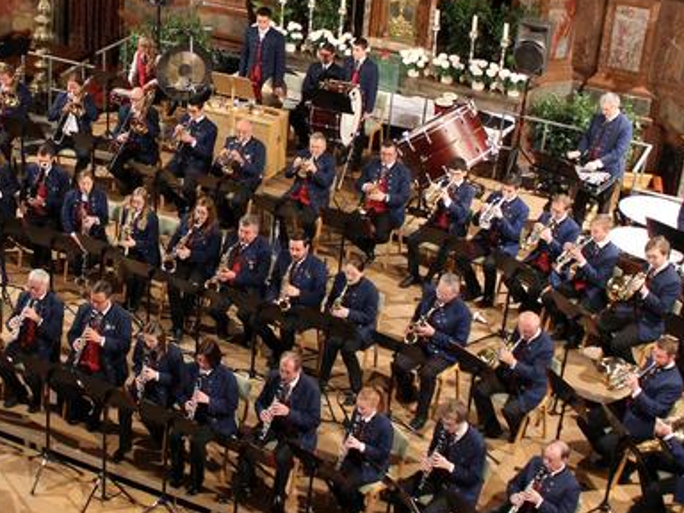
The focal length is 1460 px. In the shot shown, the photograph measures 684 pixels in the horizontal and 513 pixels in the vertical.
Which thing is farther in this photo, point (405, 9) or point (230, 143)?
point (405, 9)

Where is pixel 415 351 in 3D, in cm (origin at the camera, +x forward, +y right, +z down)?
(1125, 57, 73)

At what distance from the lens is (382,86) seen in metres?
16.3

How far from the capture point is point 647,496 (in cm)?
1094

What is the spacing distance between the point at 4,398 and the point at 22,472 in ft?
2.96

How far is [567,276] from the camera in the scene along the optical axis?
499 inches

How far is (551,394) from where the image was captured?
40.9 feet

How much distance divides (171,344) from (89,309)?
85 cm

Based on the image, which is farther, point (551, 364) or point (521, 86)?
point (521, 86)

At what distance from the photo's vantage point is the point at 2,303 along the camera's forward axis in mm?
13048

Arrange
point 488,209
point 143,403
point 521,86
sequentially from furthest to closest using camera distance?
point 521,86 → point 488,209 → point 143,403

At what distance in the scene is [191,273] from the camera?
12948mm

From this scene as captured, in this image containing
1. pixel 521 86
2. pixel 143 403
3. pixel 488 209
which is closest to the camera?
pixel 143 403

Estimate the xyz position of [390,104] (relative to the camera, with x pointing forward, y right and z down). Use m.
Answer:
(15.83, 0.52, -1.63)

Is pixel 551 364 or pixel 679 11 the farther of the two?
pixel 679 11

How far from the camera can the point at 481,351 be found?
11.7 m

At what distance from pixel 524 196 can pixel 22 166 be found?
16.7 ft

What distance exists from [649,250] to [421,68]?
517cm

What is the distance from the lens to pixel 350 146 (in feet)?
49.9

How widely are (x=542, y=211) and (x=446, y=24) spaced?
11.1 ft

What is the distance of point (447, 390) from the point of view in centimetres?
1270

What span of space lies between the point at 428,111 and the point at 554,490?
6.56 meters

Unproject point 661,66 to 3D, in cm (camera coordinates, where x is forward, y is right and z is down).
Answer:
(1629, 349, -207)
